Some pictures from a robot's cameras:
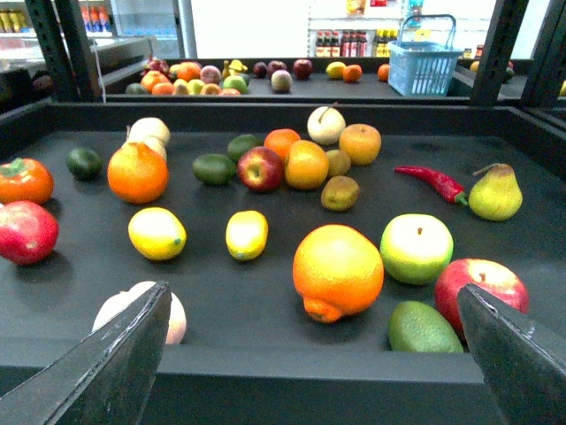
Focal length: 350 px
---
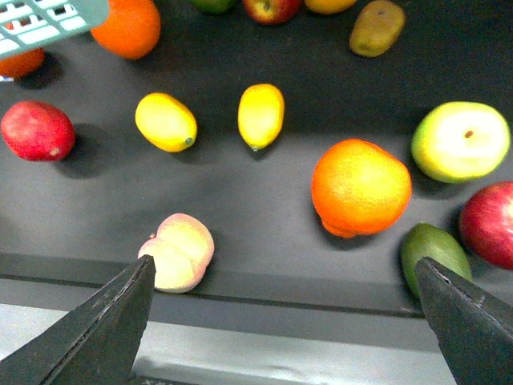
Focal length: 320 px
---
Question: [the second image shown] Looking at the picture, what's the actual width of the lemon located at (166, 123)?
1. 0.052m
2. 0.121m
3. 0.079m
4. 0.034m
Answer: 3

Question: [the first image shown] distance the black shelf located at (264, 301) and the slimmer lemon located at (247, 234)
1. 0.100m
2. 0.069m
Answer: 1

